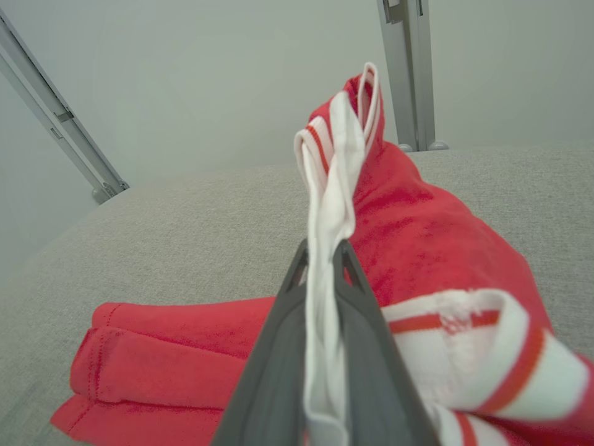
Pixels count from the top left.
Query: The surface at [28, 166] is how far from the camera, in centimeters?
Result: 86.3cm
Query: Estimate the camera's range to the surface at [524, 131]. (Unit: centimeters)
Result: 52.1cm
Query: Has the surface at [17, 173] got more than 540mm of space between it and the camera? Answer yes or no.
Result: Yes
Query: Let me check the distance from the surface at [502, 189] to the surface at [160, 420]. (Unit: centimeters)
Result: 29.1cm
